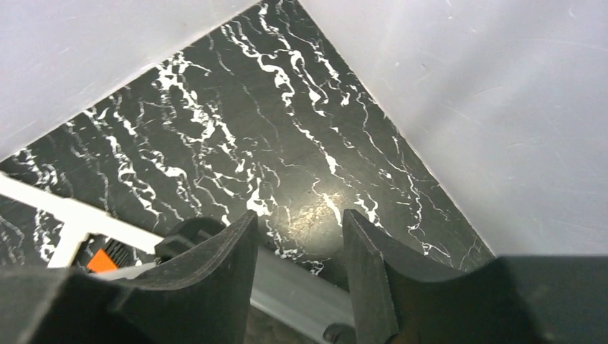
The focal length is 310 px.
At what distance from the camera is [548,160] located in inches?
9.93

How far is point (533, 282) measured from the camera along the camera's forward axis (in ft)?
0.11

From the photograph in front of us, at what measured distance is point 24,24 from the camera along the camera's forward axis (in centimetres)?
35.2

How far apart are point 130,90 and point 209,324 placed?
21.12 inches

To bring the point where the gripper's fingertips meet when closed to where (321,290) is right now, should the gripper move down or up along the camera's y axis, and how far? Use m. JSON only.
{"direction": "down", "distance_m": 0.069}

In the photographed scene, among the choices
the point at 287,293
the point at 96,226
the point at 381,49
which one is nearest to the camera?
the point at 287,293

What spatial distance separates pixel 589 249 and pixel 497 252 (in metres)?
0.15

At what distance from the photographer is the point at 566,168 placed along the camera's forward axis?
24.1 centimetres

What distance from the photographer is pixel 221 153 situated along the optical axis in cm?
47.4

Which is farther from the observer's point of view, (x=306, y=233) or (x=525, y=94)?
(x=306, y=233)

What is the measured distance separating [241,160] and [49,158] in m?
0.31

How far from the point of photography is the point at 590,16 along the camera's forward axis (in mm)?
169

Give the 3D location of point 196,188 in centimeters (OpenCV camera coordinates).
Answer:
(-16.2, 1.9, 46.6)

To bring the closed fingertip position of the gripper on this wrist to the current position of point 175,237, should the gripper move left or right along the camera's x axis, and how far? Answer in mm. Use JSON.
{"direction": "left", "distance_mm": 100}

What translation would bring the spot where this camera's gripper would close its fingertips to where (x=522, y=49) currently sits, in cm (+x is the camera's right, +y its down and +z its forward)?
(15.4, -10.7, 6.5)

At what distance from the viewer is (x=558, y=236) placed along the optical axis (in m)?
0.30

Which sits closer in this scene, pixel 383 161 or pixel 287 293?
pixel 287 293

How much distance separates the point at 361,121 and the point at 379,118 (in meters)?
0.03

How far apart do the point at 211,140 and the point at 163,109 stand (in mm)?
96

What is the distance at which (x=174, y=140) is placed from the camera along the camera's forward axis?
19.01 inches

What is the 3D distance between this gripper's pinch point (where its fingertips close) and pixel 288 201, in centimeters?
30.7

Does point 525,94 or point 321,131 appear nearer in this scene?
point 525,94

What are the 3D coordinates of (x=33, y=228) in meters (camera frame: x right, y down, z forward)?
(-0.413, 0.082, 0.468)

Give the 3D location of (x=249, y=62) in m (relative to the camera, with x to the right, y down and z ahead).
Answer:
(-0.089, -0.182, 0.500)

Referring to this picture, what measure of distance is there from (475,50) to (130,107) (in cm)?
48.7

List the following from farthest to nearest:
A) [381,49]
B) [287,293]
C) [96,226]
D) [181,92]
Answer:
[181,92] → [96,226] → [381,49] → [287,293]

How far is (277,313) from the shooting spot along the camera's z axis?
8.72 inches
